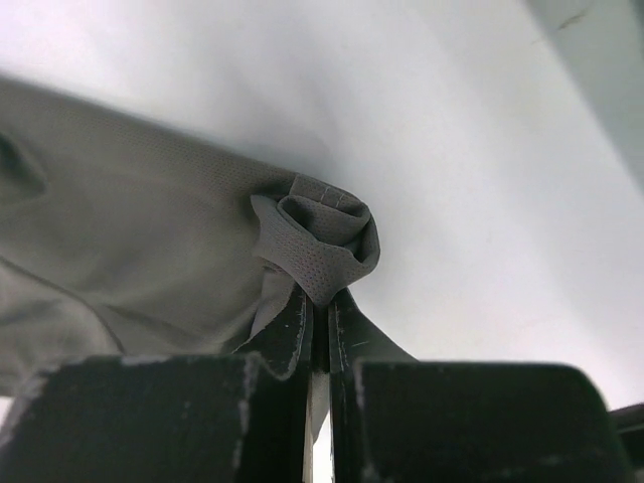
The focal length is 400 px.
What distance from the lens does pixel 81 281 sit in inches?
7.72

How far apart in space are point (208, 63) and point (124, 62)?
1.40 inches

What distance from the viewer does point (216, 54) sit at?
14.4 cm

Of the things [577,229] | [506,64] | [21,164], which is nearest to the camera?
[506,64]

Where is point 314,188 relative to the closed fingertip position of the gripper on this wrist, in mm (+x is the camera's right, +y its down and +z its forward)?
(-3, -38, 1)

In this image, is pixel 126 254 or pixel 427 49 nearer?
pixel 427 49

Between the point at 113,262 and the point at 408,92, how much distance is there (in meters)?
0.15

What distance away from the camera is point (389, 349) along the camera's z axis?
83mm

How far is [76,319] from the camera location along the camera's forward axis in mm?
206

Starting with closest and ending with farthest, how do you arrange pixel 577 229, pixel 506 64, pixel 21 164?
1. pixel 506 64
2. pixel 577 229
3. pixel 21 164

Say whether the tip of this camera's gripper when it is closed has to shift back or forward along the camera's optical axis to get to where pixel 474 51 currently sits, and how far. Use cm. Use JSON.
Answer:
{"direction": "back", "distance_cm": 2.2}

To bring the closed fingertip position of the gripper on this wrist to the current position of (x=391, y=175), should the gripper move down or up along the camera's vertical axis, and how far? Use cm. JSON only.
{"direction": "up", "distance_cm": 4.3}

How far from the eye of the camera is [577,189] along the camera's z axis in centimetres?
14.2

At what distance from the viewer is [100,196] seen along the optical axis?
0.578ft

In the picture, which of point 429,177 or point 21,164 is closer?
point 429,177

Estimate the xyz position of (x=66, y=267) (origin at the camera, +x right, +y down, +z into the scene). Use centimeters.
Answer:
(-12.9, 1.1, 19.4)

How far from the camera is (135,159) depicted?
0.16m

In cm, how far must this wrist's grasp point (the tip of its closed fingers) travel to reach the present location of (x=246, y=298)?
5.0

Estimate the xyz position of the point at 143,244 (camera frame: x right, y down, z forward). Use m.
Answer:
(-0.085, 0.000, 0.182)

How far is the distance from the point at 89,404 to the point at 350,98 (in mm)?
131

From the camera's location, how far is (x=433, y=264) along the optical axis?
0.549 ft

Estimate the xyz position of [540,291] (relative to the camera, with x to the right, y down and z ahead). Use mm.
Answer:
(90, 20, 164)

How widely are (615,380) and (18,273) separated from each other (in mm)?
292

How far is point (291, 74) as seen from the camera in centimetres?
14.2

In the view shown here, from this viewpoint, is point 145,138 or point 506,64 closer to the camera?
point 506,64

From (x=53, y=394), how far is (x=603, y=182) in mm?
165

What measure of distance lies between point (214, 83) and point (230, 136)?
20mm
